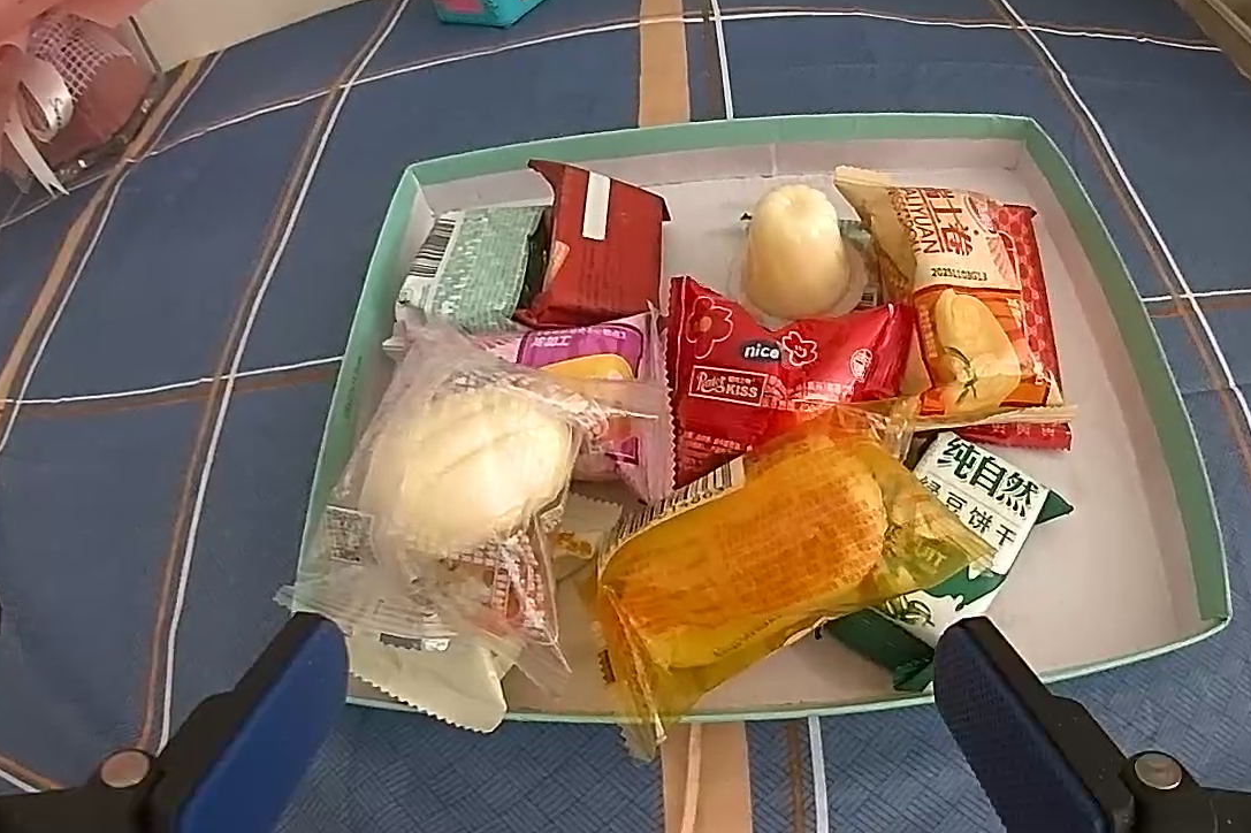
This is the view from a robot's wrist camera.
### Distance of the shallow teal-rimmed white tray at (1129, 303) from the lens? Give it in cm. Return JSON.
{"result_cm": 21.0}

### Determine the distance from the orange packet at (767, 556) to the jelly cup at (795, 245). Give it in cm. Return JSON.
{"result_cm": 10.0}

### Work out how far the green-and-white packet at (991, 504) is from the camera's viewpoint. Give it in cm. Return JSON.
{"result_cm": 18.3}

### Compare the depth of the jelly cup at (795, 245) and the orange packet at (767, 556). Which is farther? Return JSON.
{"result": "jelly cup"}

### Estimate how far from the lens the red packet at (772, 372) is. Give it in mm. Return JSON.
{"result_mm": 192}

